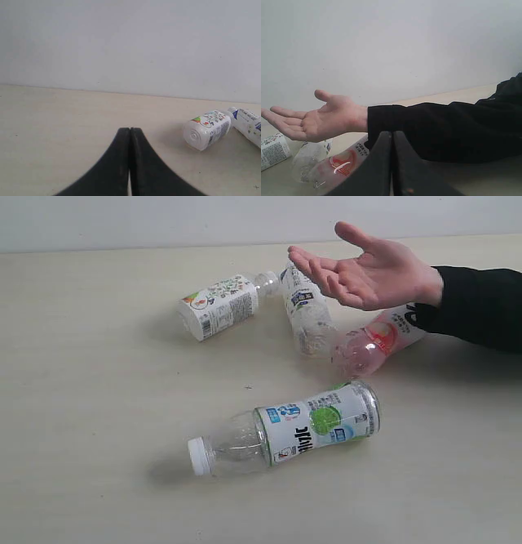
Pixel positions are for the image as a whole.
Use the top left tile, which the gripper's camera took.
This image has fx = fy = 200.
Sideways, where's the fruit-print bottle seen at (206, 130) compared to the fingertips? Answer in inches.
6.7 in to the right, approximately.
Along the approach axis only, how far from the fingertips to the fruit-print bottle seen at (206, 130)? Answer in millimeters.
I'd say 291 mm.
